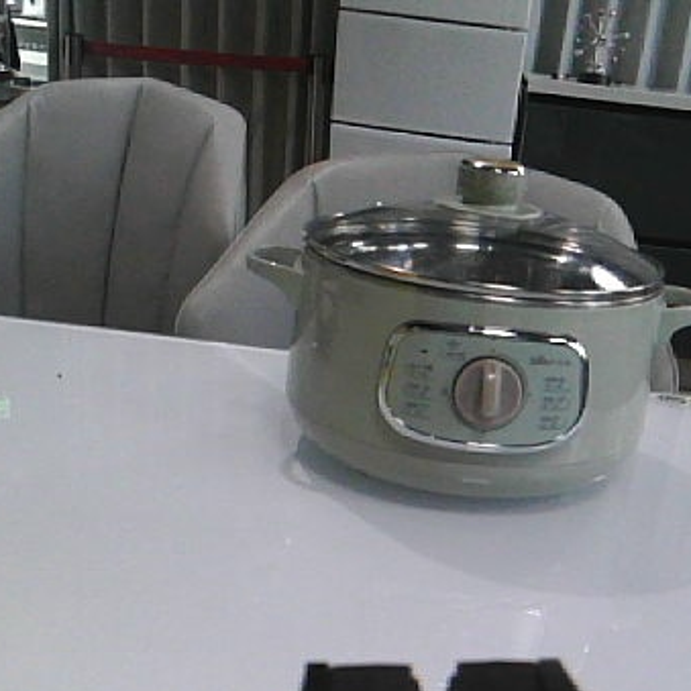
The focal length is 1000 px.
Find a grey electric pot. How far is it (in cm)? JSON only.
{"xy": [473, 347], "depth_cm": 56.4}
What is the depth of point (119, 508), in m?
0.578
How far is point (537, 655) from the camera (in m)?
0.481
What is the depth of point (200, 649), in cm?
46.0
